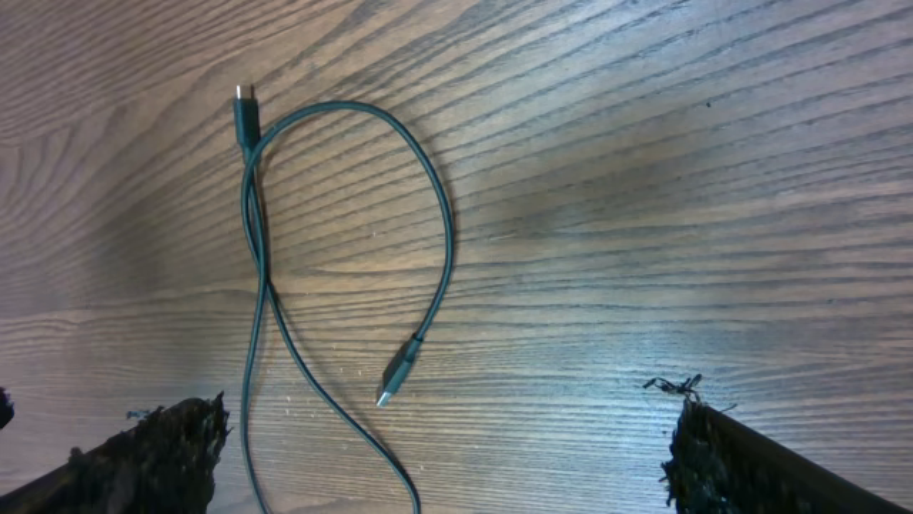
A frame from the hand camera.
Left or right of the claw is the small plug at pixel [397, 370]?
left
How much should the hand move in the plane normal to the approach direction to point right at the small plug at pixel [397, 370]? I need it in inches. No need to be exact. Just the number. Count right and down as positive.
(-1, 4)
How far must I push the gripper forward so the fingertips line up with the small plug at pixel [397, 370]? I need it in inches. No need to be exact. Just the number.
5
